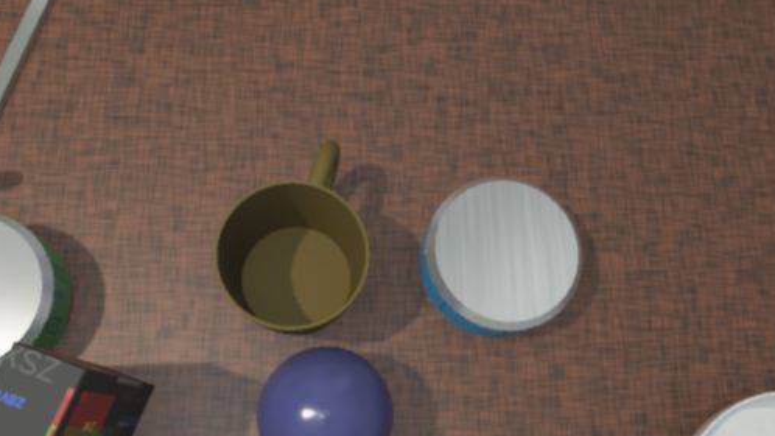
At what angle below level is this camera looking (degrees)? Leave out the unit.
71
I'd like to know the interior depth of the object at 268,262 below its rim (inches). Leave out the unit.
2
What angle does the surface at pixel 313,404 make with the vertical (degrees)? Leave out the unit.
78
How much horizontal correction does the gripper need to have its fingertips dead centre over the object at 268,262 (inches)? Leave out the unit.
4
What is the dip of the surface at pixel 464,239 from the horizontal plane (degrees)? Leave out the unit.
0
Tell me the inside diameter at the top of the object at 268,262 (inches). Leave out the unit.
3
